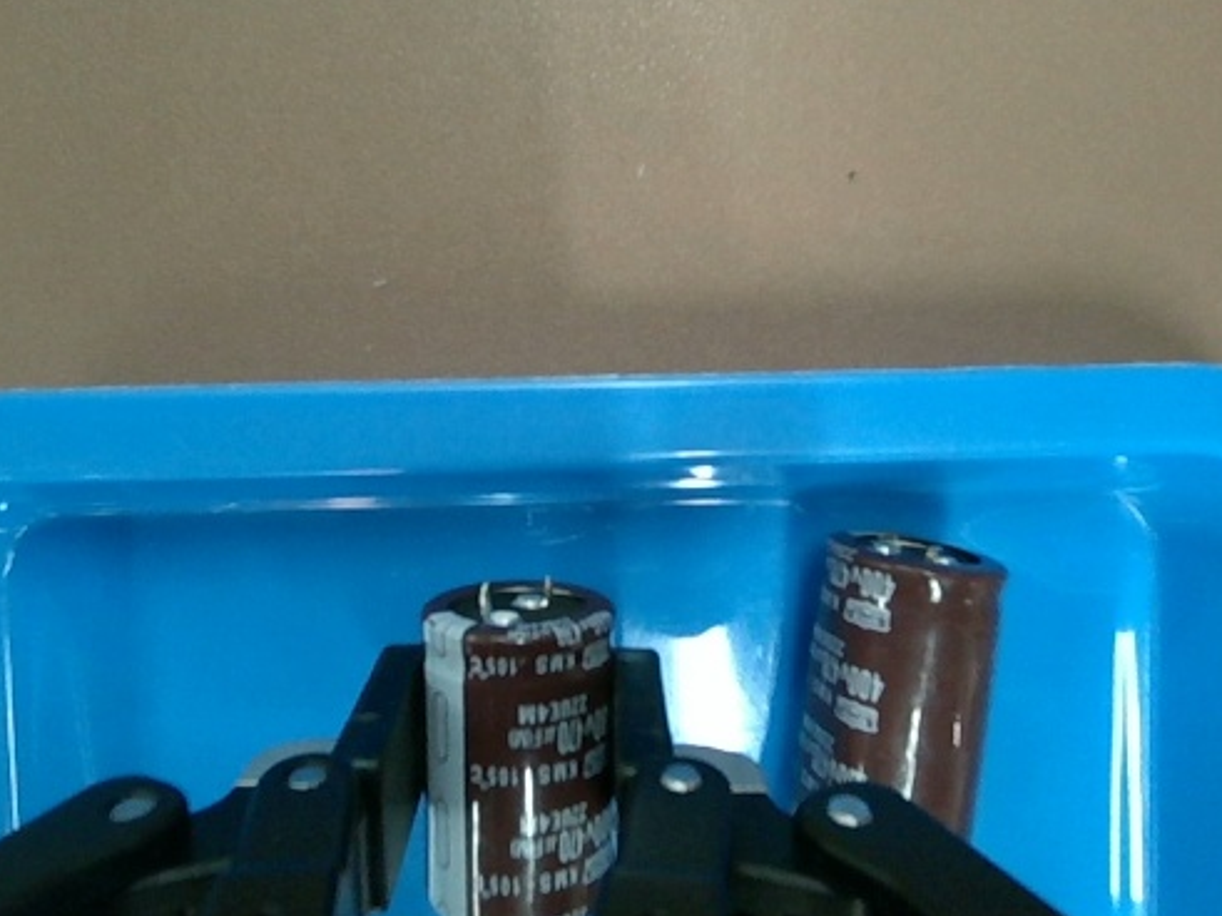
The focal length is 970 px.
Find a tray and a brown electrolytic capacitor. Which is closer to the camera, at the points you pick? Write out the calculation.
Tray: at (41, 593), depth ~ 17.6 cm
Brown electrolytic capacitor: at (909, 611), depth ~ 15.4 cm
Compare the depths: 15.4 < 17.6
Closer to the camera: brown electrolytic capacitor
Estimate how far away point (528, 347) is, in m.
0.179
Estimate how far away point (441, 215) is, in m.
0.178
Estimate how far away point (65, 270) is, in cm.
17.6
